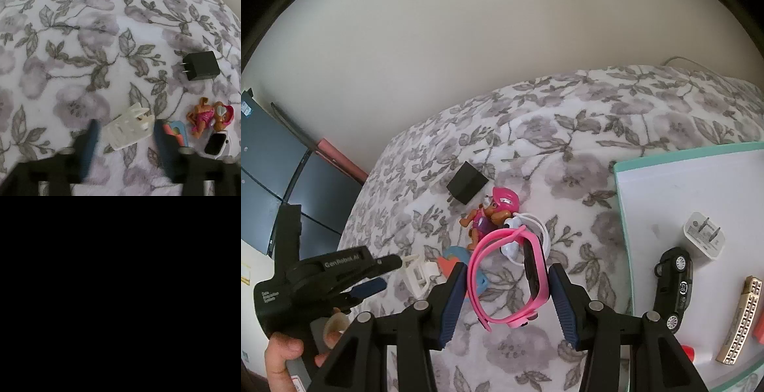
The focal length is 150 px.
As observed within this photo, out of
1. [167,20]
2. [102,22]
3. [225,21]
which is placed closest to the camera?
[102,22]

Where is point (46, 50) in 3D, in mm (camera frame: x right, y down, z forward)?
(-110, -68, 189)

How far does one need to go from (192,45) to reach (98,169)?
23.5 cm

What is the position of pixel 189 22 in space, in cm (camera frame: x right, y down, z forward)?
(13.7, -14.5, 24.0)

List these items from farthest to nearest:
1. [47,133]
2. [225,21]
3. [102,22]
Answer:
[225,21] > [102,22] > [47,133]

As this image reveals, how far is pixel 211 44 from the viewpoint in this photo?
23.7cm

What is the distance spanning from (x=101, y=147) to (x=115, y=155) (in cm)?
2.0

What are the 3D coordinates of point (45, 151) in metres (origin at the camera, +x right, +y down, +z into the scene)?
(-0.096, 0.070, 0.164)

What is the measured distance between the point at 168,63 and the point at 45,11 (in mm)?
228

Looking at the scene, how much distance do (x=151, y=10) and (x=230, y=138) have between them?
278 millimetres

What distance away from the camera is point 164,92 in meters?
0.203

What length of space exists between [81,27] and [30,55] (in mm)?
90

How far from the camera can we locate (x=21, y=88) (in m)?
0.173

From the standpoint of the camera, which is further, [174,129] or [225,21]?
[225,21]

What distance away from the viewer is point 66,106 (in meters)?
0.180

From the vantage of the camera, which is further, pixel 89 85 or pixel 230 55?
pixel 230 55

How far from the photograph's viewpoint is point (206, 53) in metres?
0.198

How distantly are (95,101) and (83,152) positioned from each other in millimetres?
109

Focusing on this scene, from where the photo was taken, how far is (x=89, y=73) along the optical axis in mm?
192

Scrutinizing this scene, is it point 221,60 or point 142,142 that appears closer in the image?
point 142,142

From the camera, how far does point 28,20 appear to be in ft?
0.636

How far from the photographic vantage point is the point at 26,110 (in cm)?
17.0

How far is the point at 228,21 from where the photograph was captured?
0.269 meters
